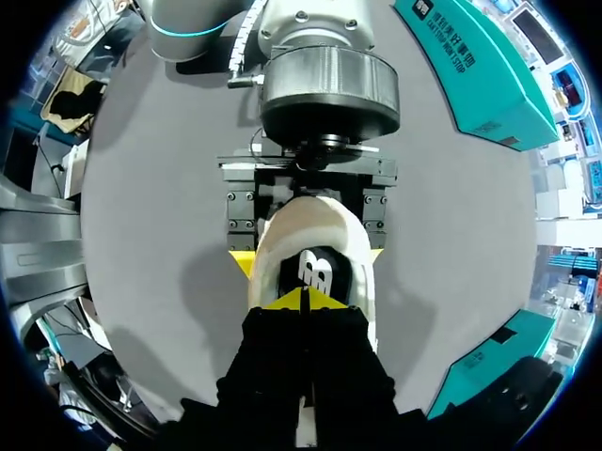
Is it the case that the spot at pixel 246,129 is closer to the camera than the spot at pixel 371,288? No.
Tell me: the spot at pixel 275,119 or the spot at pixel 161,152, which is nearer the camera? The spot at pixel 275,119.
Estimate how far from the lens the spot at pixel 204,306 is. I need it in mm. About 186 millimetres.
